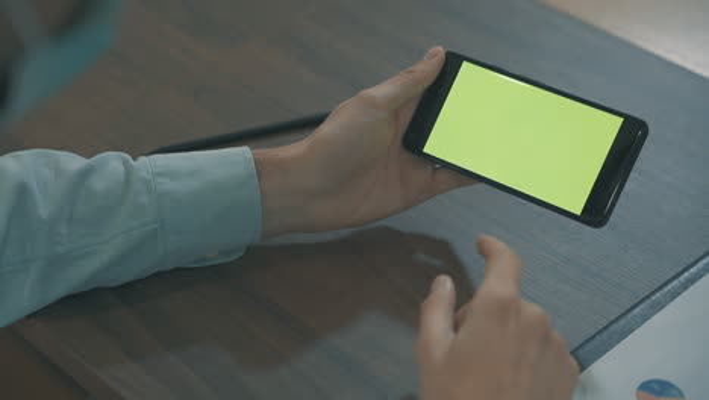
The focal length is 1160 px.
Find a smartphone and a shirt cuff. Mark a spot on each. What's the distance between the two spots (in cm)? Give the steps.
Smartphone: at (527, 140), depth: about 80.8 cm
Shirt cuff: at (206, 205), depth: about 79.3 cm
Gap in the image plane: about 22.7 cm
Depth gap = 80.8 - 79.3 = 1.5 cm
Distance = sqrt(gap in the image plane^2 + depth gap^2) = sqrt(22.7^2 + 1.5^2) = 22.7 cm
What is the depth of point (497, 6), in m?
0.982
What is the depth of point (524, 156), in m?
0.809
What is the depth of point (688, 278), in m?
0.796
